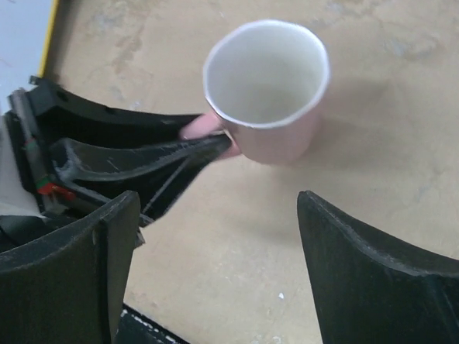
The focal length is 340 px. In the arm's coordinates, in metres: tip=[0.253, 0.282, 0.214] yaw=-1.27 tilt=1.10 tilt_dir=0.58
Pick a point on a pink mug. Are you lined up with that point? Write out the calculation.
Pink mug: pixel (267, 65)
Where the gripper would land if lowered vertically: (321, 203)
Error right in the picture ≈ -0.011 m
Error up in the picture ≈ 0.100 m
Picture right, in the arm's axes = (cos(yaw), sin(yaw)) = (cos(-1.27), sin(-1.27)) = (0.296, -0.955)
Picture up, in the arm's axes = (-sin(yaw), cos(yaw)) = (0.955, 0.296)
Move = error right × picture right + error up × picture up = -0.011 × (0.296, -0.955) + 0.100 × (0.955, 0.296) = (0.092, 0.040) m
Goal = tip + move = (0.253, 0.282) + (0.092, 0.040) = (0.345, 0.322) m
Distance to move = √(0.092² + 0.040²) = 0.100 m
Lined up (within 0.02 m)? 0.100 ≥ 0.02, so no
